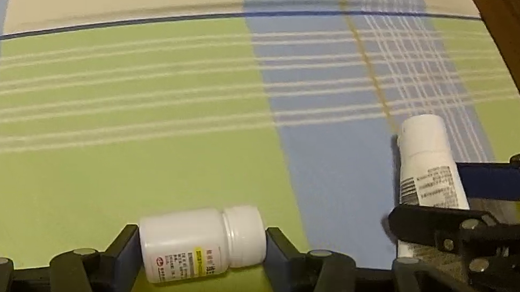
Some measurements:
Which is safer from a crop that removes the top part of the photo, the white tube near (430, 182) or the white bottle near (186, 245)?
the white bottle
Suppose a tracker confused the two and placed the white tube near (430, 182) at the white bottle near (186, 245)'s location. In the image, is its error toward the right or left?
left
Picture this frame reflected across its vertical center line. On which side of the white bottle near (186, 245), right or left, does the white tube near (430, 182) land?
left
